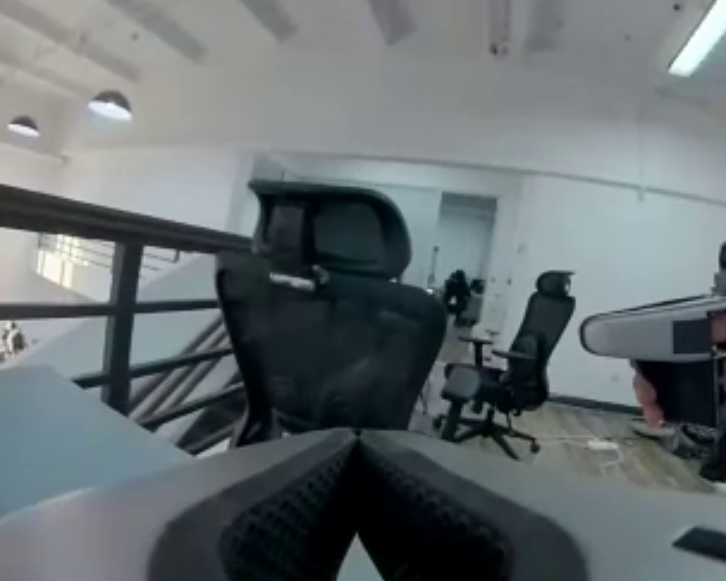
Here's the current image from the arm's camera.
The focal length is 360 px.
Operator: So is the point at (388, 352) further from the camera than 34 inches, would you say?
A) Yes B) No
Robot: B)
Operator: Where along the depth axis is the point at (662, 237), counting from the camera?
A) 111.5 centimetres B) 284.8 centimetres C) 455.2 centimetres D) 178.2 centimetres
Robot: B)
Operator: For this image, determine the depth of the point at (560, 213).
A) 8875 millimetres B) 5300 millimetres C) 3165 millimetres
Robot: C)
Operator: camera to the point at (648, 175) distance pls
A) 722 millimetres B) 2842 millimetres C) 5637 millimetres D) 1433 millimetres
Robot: B)
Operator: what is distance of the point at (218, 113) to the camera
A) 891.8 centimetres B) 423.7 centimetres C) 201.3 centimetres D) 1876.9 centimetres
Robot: B)
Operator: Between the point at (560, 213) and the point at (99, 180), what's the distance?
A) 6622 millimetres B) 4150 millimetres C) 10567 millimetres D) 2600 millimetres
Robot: A)
